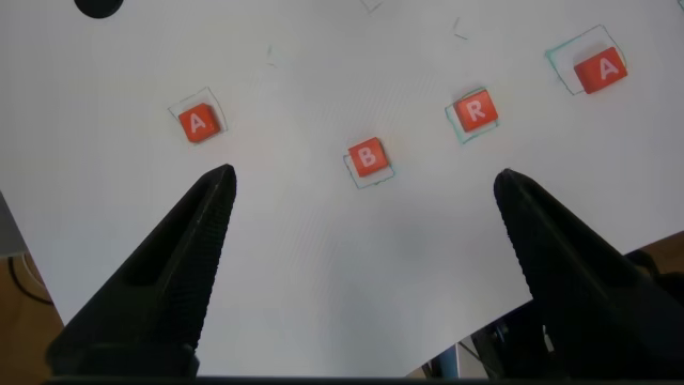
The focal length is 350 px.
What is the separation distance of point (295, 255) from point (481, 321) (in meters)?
0.196

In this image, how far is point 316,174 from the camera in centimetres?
34.7

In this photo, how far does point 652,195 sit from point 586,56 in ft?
0.476

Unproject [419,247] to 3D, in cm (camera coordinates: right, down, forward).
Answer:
(8.3, 5.6, 34.2)

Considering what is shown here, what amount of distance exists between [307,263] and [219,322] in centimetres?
11.4

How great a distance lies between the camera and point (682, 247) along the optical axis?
0.641 meters

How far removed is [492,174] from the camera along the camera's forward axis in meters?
0.333

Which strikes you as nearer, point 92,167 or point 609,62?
point 609,62

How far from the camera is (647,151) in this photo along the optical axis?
32.1cm

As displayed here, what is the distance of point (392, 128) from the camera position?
1.111ft

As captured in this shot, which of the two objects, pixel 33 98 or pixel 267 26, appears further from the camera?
pixel 33 98

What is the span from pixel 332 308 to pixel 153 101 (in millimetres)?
284

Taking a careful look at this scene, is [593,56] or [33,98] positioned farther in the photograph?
[33,98]

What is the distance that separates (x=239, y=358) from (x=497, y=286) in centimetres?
27.4

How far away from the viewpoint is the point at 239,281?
0.358 m

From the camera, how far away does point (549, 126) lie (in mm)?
327

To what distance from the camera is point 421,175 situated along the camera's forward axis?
33.9cm

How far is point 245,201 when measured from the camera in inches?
13.94

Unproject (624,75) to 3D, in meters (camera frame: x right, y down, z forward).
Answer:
(0.258, -0.103, 0.305)

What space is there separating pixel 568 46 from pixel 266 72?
0.951 feet

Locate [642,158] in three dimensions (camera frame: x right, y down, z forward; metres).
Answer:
(0.289, -0.031, 0.322)
